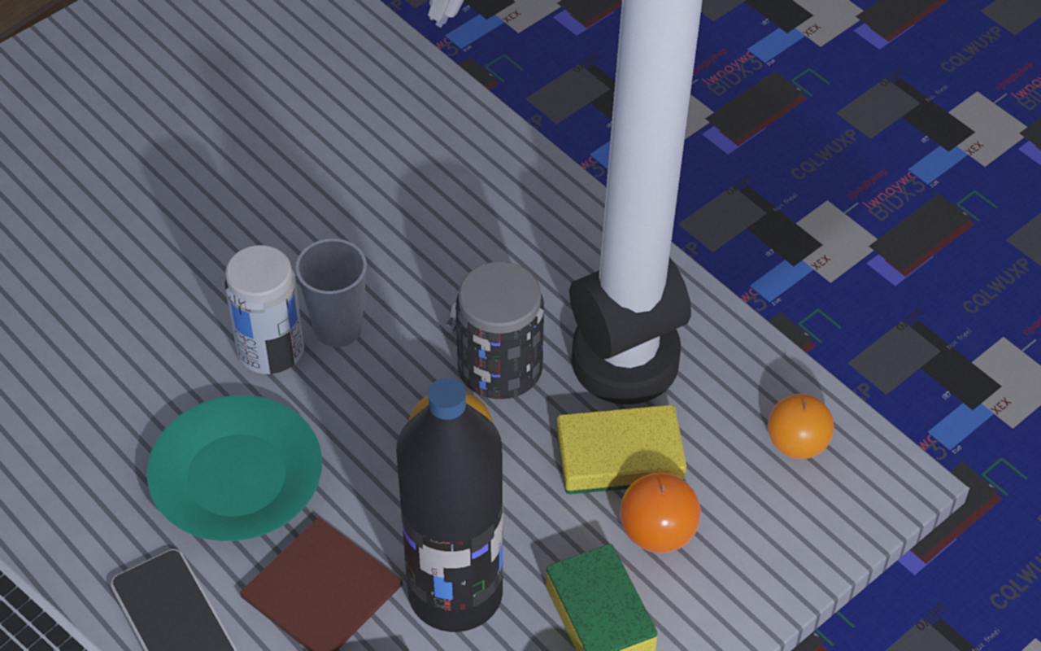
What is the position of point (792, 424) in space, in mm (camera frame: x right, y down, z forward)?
(257, 93, 1908)

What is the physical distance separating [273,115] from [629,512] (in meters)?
0.662

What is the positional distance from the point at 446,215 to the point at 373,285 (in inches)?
4.71

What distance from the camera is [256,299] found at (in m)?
1.910

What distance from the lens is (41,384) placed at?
6.556ft

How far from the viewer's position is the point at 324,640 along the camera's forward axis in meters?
1.815

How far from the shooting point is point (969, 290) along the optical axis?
3125 millimetres

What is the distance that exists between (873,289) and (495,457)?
62.19 inches

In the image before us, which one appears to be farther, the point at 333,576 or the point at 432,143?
the point at 432,143

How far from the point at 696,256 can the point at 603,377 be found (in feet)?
4.028

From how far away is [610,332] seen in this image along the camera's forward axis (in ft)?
6.210

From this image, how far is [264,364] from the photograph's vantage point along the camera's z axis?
6.522 feet

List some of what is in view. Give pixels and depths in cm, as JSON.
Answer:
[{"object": "sponge", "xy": [600, 603], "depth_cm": 181.0}]

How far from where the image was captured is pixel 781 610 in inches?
72.71

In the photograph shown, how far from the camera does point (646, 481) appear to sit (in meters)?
1.856

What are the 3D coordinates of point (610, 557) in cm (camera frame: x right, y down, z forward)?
(8.2, 21.0, 183.9)

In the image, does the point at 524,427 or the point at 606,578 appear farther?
the point at 524,427

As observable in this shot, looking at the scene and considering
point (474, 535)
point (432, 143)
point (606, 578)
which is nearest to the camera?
point (474, 535)
